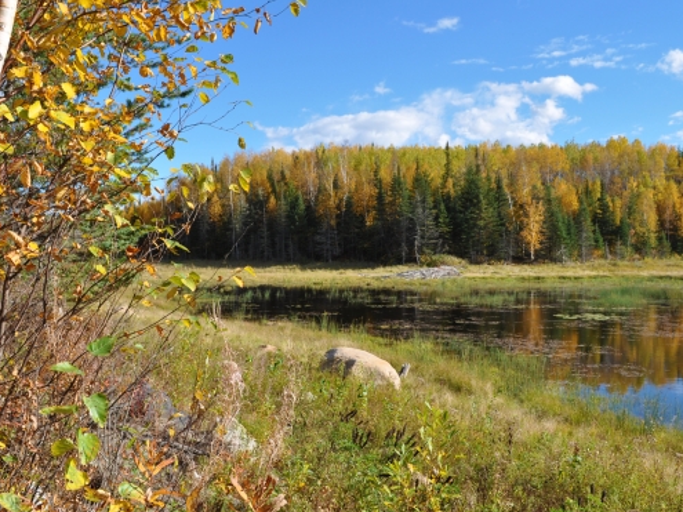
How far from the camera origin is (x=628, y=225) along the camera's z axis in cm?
6541

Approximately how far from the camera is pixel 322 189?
240ft

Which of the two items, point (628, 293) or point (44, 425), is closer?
point (44, 425)

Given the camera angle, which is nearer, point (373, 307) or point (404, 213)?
point (373, 307)

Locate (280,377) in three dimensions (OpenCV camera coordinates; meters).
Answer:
(-0.90, 1.81, 8.37)

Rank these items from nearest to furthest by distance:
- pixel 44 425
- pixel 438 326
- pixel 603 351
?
pixel 44 425 → pixel 603 351 → pixel 438 326

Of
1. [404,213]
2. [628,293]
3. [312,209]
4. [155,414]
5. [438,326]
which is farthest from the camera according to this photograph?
[312,209]

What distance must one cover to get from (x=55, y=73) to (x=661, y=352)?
16.3 meters

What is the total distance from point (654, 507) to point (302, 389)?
4.16m

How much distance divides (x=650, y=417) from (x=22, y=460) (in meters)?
10.4

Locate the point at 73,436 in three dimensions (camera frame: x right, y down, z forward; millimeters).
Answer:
(-1306, 882, 2741)

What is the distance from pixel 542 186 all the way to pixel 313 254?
30.1 meters

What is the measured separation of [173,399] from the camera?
20.5ft

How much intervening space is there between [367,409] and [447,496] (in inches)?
159

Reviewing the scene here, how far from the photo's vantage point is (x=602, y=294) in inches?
1329

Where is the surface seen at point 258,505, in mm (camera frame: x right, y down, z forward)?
(-392, 1183, 2659)

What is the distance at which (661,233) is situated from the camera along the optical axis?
224 feet

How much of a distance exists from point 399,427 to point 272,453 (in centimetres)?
390

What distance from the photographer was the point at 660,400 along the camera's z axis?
11.4 meters

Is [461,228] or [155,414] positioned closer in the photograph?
[155,414]

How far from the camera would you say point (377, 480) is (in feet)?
13.6

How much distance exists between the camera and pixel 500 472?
583 cm

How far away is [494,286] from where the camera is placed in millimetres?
41471
